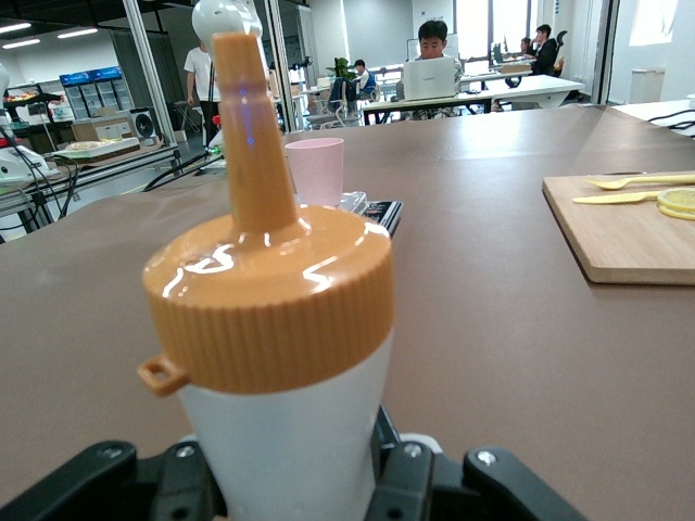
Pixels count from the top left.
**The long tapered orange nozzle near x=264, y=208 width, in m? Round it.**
0.01 meters.

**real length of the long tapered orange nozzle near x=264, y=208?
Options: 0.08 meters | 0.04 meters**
0.04 meters

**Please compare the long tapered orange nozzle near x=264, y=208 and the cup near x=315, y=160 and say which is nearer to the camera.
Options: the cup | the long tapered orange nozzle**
the long tapered orange nozzle

